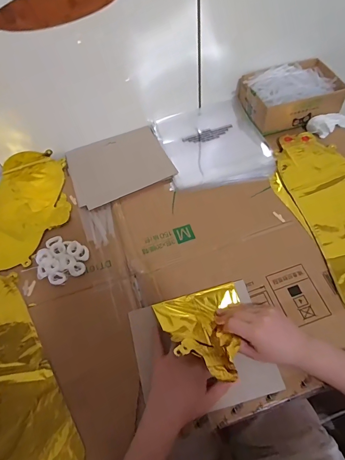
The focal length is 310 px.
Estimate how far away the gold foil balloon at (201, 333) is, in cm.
45.5
